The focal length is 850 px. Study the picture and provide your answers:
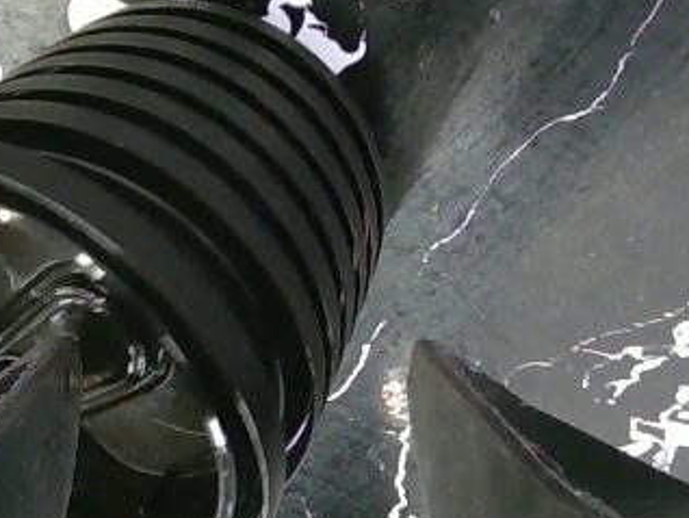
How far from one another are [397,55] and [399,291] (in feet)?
0.211

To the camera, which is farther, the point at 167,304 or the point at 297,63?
the point at 297,63

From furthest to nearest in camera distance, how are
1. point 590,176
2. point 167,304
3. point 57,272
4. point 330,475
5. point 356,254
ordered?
point 330,475, point 590,176, point 356,254, point 57,272, point 167,304

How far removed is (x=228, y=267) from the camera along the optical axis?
0.405ft

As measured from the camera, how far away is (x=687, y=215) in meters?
0.197

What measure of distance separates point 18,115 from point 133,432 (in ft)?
0.212

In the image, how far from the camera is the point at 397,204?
20.9 centimetres

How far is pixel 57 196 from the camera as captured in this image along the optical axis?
4.36 inches

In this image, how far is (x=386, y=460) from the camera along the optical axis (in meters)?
0.260

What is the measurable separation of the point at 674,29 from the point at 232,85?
90 mm

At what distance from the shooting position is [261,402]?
4.79 inches

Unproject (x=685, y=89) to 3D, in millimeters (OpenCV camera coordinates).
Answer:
(69, -35, 181)

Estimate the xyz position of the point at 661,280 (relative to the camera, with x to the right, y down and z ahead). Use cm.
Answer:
(7.4, 0.5, 20.8)

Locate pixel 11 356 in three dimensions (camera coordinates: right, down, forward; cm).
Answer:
(-6.2, 1.8, 15.3)

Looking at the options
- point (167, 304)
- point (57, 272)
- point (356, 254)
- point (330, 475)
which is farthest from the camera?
point (330, 475)

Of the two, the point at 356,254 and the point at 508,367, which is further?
the point at 508,367

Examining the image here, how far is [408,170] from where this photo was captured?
20.2 cm

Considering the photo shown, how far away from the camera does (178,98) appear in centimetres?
13.9

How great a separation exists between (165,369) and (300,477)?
5.72 inches

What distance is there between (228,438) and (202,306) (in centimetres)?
2.0

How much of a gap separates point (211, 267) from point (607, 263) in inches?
4.67

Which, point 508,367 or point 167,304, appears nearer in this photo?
point 167,304

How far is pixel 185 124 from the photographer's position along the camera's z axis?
13.2 cm
